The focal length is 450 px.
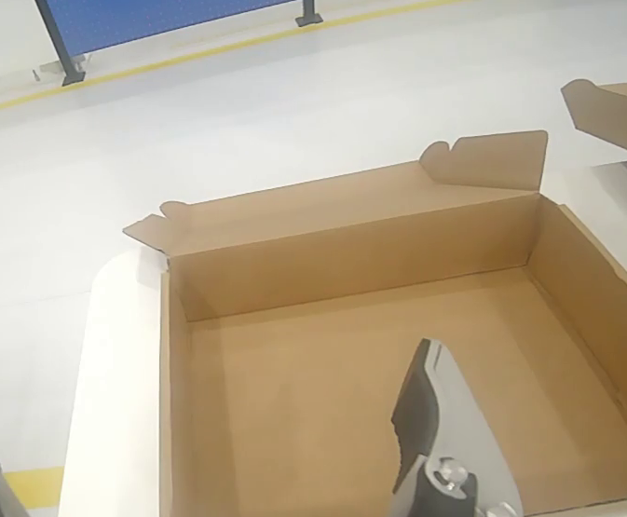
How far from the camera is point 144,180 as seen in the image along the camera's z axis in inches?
74.95

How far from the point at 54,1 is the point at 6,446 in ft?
8.55

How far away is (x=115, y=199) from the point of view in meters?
1.81

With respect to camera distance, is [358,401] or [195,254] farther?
[195,254]

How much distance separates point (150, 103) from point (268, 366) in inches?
94.51

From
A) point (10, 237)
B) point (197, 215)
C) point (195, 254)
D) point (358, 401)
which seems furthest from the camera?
point (10, 237)

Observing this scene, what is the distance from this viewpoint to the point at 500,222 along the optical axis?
414mm

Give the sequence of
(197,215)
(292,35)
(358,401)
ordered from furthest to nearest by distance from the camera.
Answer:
(292,35) > (197,215) > (358,401)

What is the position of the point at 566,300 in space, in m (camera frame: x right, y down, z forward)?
(0.193, 0.034, 0.393)

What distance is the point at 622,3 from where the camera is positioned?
2805 millimetres

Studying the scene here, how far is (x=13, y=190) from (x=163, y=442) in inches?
86.59

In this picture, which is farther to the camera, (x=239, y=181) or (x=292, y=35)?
(x=292, y=35)

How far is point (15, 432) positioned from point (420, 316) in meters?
1.22

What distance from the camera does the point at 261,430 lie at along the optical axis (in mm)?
321

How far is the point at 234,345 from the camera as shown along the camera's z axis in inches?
14.94

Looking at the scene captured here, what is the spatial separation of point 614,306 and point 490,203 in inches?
4.53

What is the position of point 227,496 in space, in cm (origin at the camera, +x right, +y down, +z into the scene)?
(-5.5, 16.3, 28.4)

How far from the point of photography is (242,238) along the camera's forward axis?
399 millimetres

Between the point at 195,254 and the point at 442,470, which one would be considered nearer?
the point at 442,470

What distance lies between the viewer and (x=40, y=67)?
277.1 cm

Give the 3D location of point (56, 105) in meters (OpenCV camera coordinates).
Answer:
(-1.519, -0.945, 2.527)

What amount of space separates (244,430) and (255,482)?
1.58 inches

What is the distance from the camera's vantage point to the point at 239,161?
1.94m
